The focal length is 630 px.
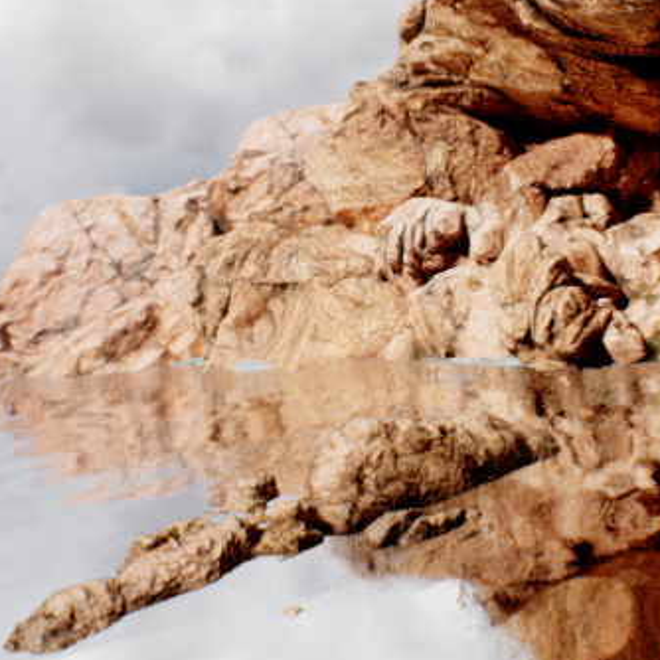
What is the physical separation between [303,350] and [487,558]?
42084mm

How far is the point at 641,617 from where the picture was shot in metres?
12.3

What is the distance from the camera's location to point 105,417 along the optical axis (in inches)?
1828

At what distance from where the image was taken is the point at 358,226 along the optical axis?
68.6 meters

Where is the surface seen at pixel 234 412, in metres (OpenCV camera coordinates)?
(-5.62, 4.75, 40.72)

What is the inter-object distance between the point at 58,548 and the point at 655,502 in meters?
18.0

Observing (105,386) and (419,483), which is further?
(105,386)

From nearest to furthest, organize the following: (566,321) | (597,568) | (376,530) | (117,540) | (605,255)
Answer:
(597,568)
(376,530)
(117,540)
(566,321)
(605,255)

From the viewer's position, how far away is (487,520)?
1793cm

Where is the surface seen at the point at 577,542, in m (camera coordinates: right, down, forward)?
(6.11, 5.07, 15.63)

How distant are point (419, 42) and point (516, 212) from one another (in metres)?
20.3

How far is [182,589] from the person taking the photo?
17.1m

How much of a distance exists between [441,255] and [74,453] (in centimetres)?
3367

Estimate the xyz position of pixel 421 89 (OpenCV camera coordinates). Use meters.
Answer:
(8.74, -22.60, 56.24)

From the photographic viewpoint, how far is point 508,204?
47.7 metres

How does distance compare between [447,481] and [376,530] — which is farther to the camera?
[447,481]

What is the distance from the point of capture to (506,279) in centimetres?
3916

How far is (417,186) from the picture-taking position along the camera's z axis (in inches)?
2405

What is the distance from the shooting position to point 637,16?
34.1m

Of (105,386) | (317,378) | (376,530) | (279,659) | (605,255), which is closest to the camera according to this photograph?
(279,659)

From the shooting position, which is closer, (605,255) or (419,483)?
(419,483)

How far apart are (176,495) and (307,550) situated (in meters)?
8.80

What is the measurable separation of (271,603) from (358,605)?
216 cm
